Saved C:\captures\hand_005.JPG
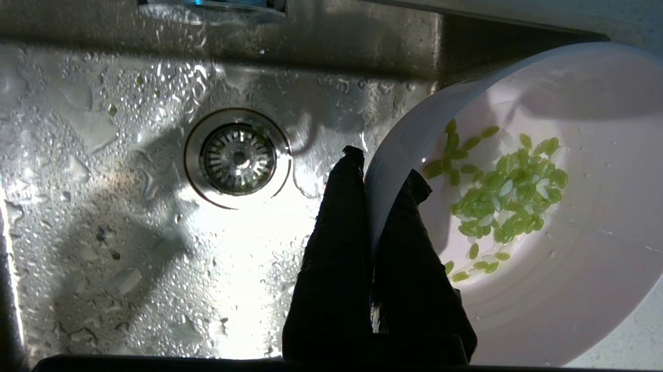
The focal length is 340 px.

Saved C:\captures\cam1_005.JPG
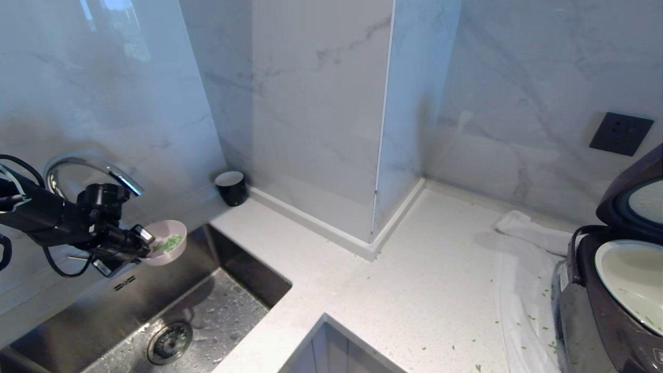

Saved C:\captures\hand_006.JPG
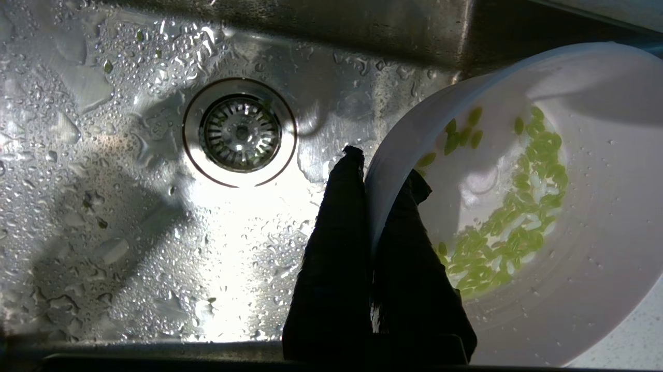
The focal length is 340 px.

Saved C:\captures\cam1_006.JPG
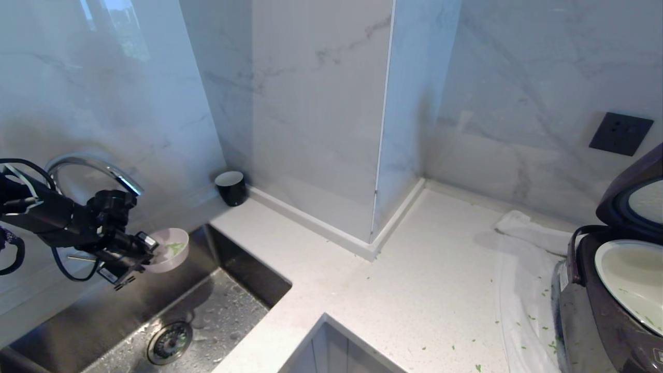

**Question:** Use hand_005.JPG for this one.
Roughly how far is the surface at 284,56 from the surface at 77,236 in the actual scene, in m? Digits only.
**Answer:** 0.303

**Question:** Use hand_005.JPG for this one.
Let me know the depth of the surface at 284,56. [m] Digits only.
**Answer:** 0.364

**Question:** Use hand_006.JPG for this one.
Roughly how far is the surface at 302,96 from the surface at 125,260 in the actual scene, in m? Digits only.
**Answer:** 0.269

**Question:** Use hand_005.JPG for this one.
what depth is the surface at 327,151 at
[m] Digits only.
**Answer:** 0.399

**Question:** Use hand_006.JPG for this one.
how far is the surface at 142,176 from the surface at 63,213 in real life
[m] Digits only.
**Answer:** 0.091

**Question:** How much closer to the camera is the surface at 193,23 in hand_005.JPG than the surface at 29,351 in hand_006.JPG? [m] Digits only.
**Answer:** 0.054

